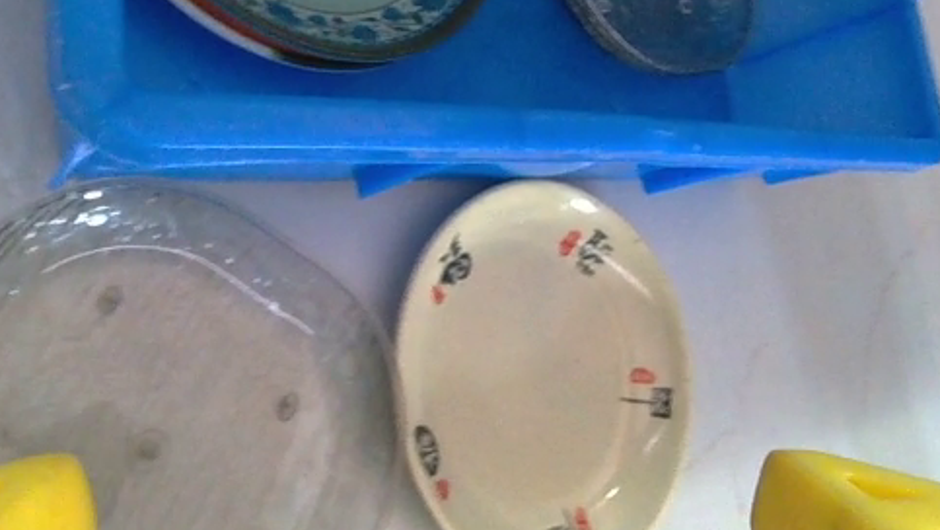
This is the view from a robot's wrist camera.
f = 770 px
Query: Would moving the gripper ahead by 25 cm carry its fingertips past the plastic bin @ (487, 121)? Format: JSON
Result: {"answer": true}
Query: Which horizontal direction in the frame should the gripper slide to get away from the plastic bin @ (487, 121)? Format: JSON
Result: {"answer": "left"}
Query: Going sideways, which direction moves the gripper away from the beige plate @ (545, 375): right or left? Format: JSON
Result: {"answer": "left"}
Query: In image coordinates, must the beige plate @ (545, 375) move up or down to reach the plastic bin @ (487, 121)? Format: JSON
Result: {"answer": "up"}
